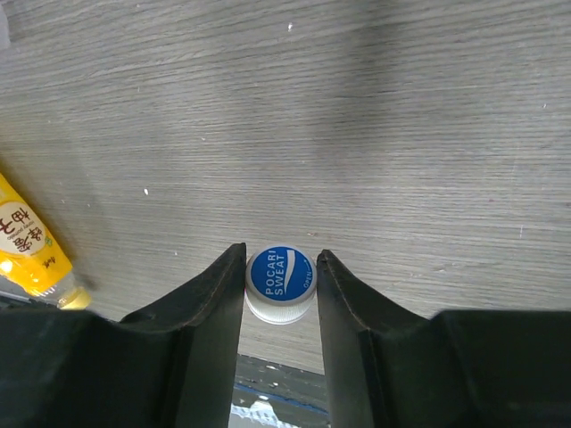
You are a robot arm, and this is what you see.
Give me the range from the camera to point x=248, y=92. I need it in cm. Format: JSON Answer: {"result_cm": 20}
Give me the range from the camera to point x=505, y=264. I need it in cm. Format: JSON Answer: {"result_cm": 20}
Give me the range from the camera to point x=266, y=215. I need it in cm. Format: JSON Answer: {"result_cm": 25}
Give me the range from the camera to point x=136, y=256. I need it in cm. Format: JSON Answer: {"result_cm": 33}
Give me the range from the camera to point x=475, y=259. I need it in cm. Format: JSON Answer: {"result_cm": 20}
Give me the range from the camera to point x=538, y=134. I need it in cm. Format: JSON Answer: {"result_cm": 16}
